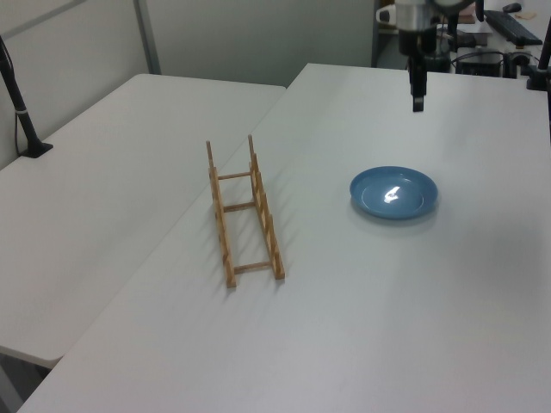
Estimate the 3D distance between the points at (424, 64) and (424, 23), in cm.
9.5
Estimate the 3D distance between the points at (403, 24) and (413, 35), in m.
0.031
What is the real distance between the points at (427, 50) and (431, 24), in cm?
5.2
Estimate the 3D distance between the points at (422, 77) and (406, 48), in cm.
6.7
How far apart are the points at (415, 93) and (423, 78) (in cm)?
3.2
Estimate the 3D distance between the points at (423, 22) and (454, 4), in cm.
13.1
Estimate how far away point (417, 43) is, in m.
1.042
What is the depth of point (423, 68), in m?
1.041
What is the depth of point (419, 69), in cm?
104.2
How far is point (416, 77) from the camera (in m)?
1.048
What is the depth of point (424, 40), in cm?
103.8
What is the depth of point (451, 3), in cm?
88.2
